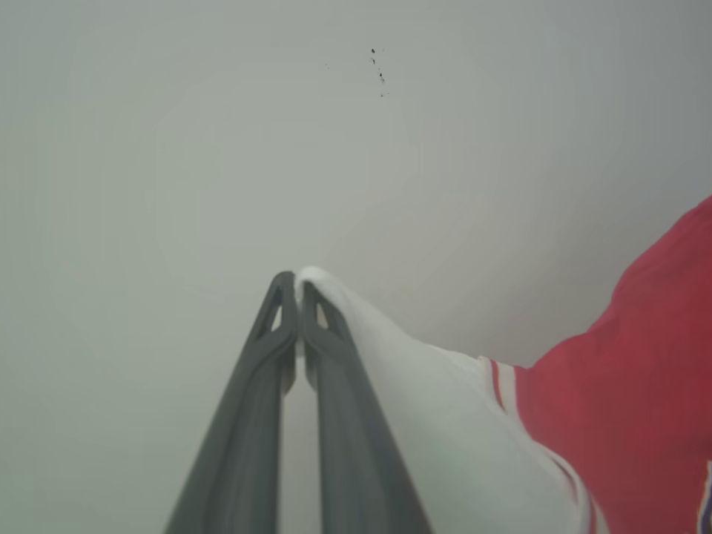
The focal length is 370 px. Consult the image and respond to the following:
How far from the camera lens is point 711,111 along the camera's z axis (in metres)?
0.459

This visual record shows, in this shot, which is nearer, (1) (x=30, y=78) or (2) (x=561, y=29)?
(1) (x=30, y=78)

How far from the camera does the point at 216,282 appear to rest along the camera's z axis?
36.6cm

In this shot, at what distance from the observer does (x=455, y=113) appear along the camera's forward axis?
1.326 feet

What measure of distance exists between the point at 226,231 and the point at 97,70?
8.50 inches

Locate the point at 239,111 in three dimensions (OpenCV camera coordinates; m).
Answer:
(-0.121, -0.162, 0.363)

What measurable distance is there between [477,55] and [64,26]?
448mm

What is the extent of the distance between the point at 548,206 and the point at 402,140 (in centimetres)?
18.3

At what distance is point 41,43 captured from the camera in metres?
0.320

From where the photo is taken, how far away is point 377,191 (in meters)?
0.390

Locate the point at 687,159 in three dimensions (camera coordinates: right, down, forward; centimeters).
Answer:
(39.8, -12.9, 45.8)

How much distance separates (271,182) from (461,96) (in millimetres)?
235

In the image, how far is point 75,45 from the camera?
329mm

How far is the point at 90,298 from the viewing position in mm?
342

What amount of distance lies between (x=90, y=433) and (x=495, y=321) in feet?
1.502

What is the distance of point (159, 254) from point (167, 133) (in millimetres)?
128

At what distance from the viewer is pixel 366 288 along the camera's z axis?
0.397m

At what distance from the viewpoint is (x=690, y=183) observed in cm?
46.2

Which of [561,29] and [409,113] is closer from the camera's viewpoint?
[409,113]

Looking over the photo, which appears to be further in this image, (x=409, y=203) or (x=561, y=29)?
(x=561, y=29)

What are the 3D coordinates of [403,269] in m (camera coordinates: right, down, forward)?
(0.051, 0.002, 0.403)
